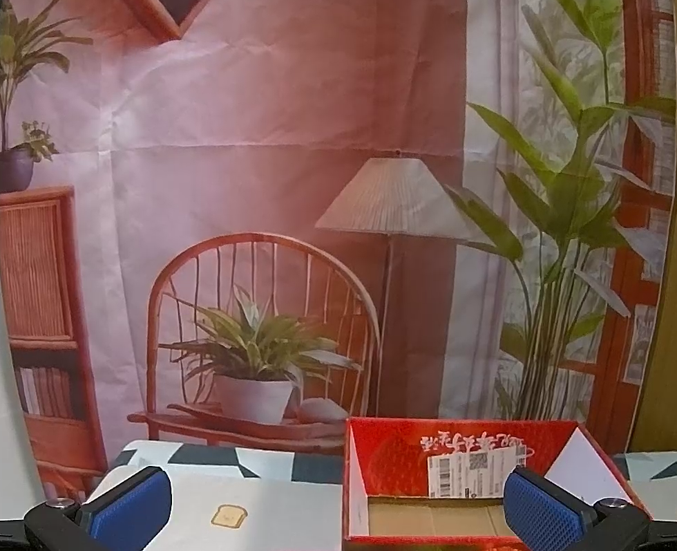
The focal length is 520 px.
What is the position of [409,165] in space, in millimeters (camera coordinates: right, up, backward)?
(107, 170, -778)

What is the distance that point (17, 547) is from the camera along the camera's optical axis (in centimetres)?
7.5

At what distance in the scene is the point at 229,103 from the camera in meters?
0.774

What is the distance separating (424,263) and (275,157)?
28.3 cm

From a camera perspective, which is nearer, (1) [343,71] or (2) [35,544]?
(2) [35,544]

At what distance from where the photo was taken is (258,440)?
0.884 m

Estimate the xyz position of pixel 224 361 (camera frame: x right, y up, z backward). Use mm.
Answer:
(-195, -143, -860)

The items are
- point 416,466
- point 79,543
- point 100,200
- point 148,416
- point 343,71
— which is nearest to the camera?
point 79,543

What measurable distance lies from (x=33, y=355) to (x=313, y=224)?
600 mm

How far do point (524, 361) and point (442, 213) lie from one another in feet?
0.943

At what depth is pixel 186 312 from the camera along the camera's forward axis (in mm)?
847

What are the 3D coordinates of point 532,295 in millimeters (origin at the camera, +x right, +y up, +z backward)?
(318, -27, -808)

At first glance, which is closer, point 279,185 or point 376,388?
point 279,185

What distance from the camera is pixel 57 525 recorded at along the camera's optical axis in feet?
0.258

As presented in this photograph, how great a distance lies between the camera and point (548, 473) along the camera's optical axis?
0.596m

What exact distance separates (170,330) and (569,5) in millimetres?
867

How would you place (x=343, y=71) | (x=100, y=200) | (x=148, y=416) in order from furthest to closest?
(x=148, y=416), (x=100, y=200), (x=343, y=71)

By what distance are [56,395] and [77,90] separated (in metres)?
0.574

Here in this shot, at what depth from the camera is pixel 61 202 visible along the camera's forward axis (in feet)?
2.677

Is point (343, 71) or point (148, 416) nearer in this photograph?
point (343, 71)

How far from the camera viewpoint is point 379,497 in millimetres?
611

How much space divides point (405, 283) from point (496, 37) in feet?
1.394

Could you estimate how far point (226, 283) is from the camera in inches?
32.78
